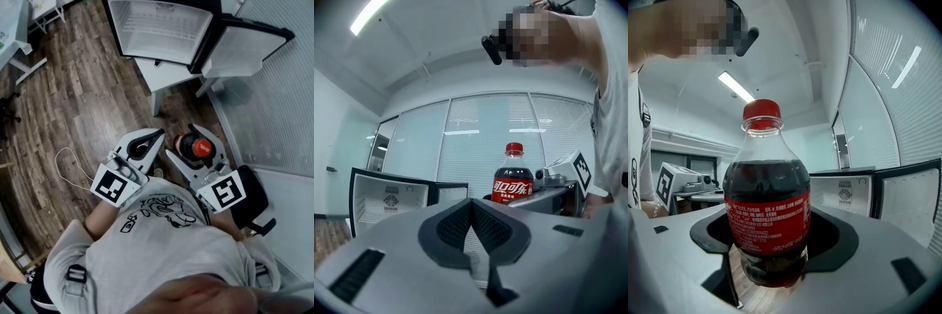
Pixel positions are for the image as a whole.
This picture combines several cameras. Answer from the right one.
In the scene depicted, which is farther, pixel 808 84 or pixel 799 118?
pixel 799 118

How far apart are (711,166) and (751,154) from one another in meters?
3.088

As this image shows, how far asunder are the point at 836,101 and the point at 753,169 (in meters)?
2.074

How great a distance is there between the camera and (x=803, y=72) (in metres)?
1.728

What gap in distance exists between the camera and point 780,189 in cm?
6.1

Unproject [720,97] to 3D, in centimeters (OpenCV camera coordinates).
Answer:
(-168.2, -162.6, 188.3)

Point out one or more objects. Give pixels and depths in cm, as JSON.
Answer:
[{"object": "cola bottle", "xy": [765, 209], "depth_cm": 5.6}]

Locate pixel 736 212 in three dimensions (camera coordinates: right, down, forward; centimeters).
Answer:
(-3.4, 4.2, 5.6)

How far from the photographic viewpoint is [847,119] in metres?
1.364

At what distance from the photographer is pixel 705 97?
167.0 centimetres

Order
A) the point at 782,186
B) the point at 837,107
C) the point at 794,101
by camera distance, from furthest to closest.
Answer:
the point at 794,101 → the point at 837,107 → the point at 782,186

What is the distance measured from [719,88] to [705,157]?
1.919 m

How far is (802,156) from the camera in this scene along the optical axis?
264.0 centimetres

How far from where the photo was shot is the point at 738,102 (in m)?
2.252

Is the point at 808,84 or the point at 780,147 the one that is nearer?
the point at 780,147

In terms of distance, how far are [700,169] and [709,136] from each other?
3.215ft

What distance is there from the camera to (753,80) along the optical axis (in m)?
1.748

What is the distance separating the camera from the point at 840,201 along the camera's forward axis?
60.8cm
